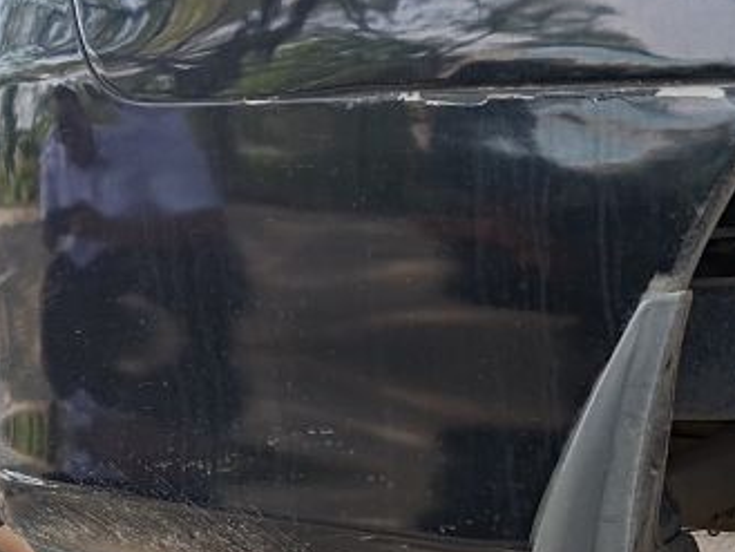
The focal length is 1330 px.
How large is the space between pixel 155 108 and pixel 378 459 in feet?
1.07

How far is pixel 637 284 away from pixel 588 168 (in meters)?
0.09

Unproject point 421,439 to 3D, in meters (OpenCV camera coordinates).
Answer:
(0.04, 0.12, 1.01)

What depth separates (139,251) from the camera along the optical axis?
109 centimetres

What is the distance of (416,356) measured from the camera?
100cm

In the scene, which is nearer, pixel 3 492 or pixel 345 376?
pixel 345 376

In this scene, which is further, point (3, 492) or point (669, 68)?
point (3, 492)

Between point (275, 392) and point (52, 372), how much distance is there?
233 mm

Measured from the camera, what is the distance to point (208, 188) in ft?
3.43

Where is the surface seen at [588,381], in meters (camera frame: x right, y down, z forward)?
(0.15, 0.07, 0.95)

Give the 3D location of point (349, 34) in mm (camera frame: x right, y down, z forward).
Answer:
(-14, -176, 997)

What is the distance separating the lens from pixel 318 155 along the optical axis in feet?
3.30

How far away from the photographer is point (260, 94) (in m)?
1.02

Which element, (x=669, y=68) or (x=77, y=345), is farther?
(x=77, y=345)

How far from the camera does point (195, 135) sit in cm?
105

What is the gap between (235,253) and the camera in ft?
3.43

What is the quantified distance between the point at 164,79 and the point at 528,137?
0.30m

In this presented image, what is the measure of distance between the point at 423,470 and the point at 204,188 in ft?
0.91

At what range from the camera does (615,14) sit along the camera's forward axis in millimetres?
927

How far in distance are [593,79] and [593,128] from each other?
0.03 meters

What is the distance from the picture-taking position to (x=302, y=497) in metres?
1.05
